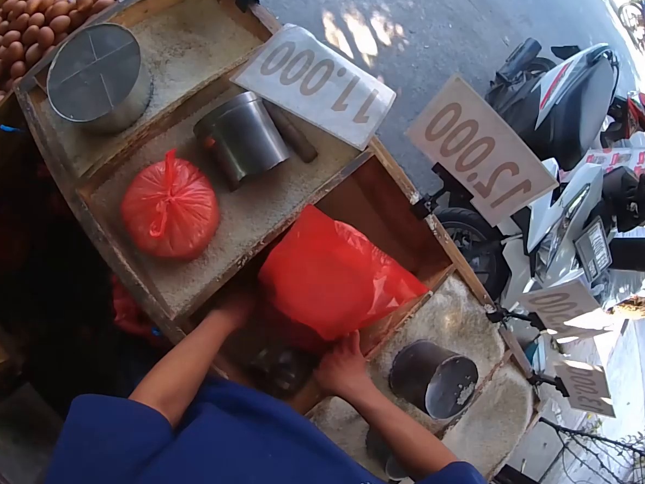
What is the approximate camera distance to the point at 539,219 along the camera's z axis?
0.936 m

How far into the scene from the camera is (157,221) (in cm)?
49.8

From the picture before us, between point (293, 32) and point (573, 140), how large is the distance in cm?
128.4

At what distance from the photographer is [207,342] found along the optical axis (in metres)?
0.477

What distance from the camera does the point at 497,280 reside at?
1266mm

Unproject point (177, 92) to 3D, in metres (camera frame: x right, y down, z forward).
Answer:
(-0.308, -0.311, 0.606)

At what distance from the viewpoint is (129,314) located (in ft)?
2.057

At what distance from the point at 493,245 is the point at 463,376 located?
810mm

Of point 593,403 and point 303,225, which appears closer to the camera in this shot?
point 303,225

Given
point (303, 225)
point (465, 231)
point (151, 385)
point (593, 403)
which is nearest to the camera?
point (151, 385)

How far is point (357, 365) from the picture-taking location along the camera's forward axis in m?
0.552

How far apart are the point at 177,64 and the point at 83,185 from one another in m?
0.329

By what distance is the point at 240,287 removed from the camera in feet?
1.814

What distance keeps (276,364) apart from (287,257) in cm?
34.2

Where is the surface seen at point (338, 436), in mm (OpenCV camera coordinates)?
(30, 399, 606)

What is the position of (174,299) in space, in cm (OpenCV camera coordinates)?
(-26.4, 10.1, 55.0)

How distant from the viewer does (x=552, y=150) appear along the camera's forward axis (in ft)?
3.778

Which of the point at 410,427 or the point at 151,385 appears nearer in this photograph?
the point at 151,385

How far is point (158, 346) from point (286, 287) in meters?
0.316

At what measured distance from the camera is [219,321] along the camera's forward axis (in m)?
0.524

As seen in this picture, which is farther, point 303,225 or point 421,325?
point 421,325

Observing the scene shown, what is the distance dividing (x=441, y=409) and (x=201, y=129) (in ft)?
2.247

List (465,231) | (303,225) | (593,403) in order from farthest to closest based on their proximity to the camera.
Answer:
(465,231) → (593,403) → (303,225)
